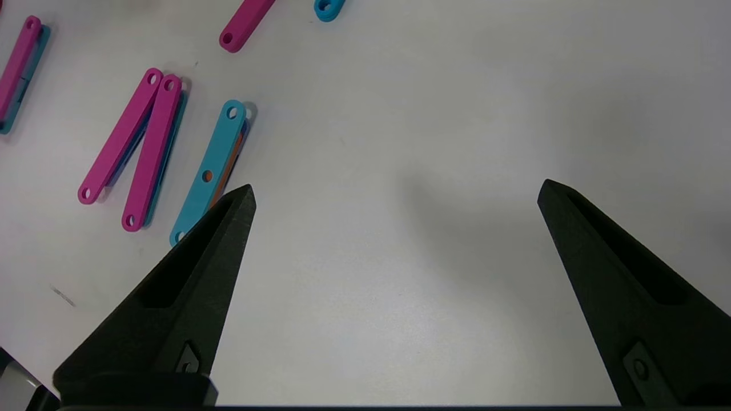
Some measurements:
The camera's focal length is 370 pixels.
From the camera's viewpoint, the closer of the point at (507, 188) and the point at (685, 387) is the point at (685, 387).
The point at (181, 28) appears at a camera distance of 12.4 inches.
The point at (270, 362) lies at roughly 9.9 inches from the camera.
